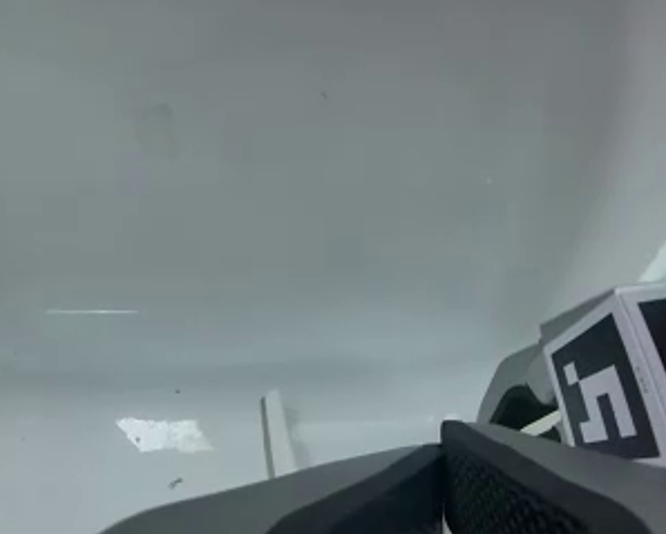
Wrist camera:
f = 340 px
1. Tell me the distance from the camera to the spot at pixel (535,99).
about 302 millimeters
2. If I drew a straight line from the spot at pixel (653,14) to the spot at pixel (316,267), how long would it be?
about 498 millimeters
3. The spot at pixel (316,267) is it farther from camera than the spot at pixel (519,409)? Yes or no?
yes
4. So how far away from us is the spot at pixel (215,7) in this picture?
about 274 millimeters
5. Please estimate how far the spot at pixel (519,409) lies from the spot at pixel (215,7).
about 423 millimeters
